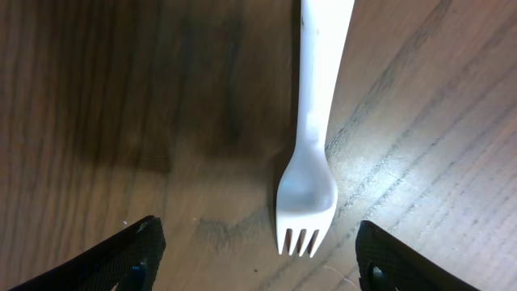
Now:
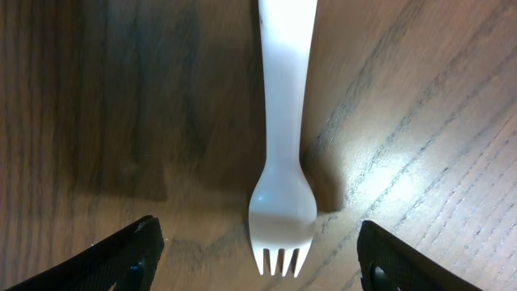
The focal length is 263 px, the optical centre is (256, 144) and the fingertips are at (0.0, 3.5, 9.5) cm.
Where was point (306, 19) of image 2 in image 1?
[342, 22]
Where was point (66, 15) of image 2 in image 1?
[123, 9]
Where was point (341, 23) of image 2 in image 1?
[371, 27]
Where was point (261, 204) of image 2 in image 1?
[289, 187]
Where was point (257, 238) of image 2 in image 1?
[282, 219]
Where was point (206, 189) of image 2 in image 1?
[236, 172]
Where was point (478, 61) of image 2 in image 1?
[487, 68]
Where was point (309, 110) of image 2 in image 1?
[336, 105]
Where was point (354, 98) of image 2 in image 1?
[376, 96]
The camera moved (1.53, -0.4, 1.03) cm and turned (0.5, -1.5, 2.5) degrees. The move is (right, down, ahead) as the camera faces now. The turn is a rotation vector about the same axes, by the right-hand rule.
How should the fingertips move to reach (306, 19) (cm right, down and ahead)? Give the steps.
Same point in image 1: (342, 22)
Lens distortion: small
Without the rotation = (342, 22) rotated by (-0.5, 1.5, -2.5) degrees = (344, 20)
Parallax in x = 344 - 306 = 38 px
Pixels from centre = 344 - 256 = 88 px
Depth = (focal length * move right - pixels from centre * move ahead) / parallax = (263 * 1.53 - 88 * 1.03) / 38 = (402.39 - 90.64) / 38 = 311.75 / 38 = 8.2 cm
Right of the camera = (x - centre x) * depth / focal length = (306 - 256) * 8.2 / 263 = 1.6 cm
Down from the camera = (y - centre y) * depth / focal length = (19 - 144) * 8.2 / 263 = -3.9 cm
From the fingertips = (right, down, depth) - fingertips = (1.6, -3.9, 8.2) - (0.0, 3.5, 9.5) = (1.6, -7.4, -1.3) cm
Would the fingertips close on that exact spot? no
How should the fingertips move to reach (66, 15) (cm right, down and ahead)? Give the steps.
Same point in image 1: (123, 9)
Lens distortion: small
Without the rotation = (123, 9) rotated by (-0.5, 1.5, -2.5) degrees = (127, 19)
Parallax in x = 127 - 66 = 61 px
Pixels from centre = 127 - 256 = -129 px
Depth = (focal length * move right - pixels from centre * move ahead) / parallax = (263 * 1.53 - (-129) * 1.03) / 61 = (402.39 - (-132.87)) / 61 = 535.26 / 61 = 8.8 cm
Right of the camera = (x - centre x) * depth / focal length = (66 - 256) * 8.8 / 263 = -6.4 cm
Down from the camera = (y - centre y) * depth / focal length = (15 - 144) * 8.8 / 263 = -4.3 cm
From the fingertips = (right, down, depth) - fingertips = (-6.4, -4.3, 8.8) - (0.0, 3.5, 9.5) = (-6.4, -7.8, -0.7) cm
Would the fingertips close on that exact spot? no
